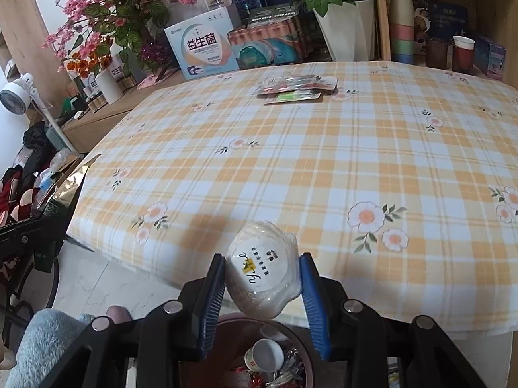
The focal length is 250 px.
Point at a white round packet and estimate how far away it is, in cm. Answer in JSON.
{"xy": [262, 259], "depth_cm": 11.7}
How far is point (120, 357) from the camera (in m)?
0.06
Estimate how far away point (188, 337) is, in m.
0.07
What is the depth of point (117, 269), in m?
0.92
